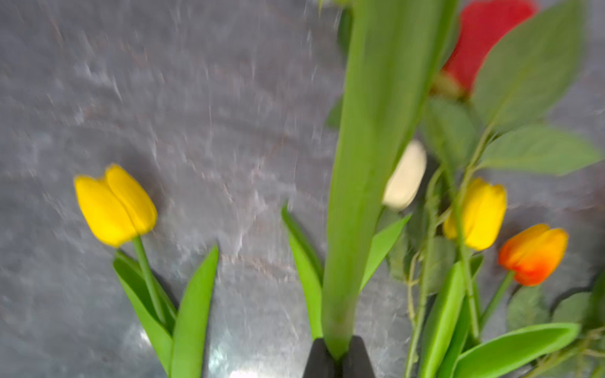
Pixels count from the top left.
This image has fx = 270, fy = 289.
Which is nearest the camera out of the point at column 454, row 325 and the point at column 144, row 46?
Answer:
The point at column 454, row 325 is closer to the camera.
please estimate depth for the point at column 537, row 114
Answer in centimetres.
Answer:
13.1 centimetres.
What depth does the camera see the point at column 448, row 249 at? Answer in centimetres.
Answer:
It's about 17.4 centimetres away.
Where along the depth axis is the point at column 394, row 241, counting from the camera? Answer in centimetres.
Answer:
About 17.6 centimetres.
Are the camera and the point at column 544, row 307 less than 15 centimetres apart? Write 1 for yes and 0 for no.
Answer:
0
How far off is the point at column 29, row 338 from whoever took this picture? Answer in centimetres.
Answer:
About 19.6 centimetres from the camera.
Compute the norm of the vector from the point at column 544, row 307 to the point at column 448, row 249. Answer in centimetres.
Answer:
Best guess: 10.7 centimetres.
Tell me the distance between the point at column 29, row 338 and the point at column 144, row 46. Answer in centimetres.
Answer:
About 20.3 centimetres apart.
